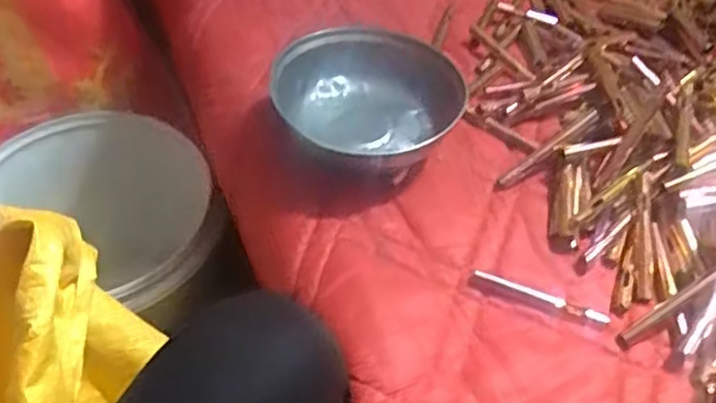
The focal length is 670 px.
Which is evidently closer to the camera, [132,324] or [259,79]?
[132,324]

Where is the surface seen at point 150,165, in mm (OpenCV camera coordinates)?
(-266, -47, 865)

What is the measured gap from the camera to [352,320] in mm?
406

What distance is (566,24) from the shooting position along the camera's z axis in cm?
62.7

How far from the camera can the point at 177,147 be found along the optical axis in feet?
2.845

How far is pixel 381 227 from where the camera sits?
465 millimetres

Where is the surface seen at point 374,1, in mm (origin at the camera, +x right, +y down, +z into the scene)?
(16, -200, 673)

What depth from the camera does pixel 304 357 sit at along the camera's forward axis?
375 mm

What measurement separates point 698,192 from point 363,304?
24.5 cm

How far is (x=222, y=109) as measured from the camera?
572mm

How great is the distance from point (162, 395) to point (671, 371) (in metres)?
0.302

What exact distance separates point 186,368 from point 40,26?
21.41 inches

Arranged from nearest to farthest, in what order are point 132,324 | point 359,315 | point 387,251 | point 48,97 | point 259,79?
point 359,315, point 387,251, point 132,324, point 259,79, point 48,97

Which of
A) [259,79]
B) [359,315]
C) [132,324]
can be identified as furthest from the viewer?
[259,79]

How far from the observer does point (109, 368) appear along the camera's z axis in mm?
499

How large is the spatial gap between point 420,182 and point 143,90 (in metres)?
0.472

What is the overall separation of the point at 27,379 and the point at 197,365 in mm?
120

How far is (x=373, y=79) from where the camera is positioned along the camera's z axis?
0.558 metres

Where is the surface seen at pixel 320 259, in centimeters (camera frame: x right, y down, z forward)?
(-2.5, 3.8, 44.4)

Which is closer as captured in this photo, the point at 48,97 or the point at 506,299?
the point at 506,299

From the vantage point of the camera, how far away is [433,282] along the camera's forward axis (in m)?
0.444

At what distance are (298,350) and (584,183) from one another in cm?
26.1
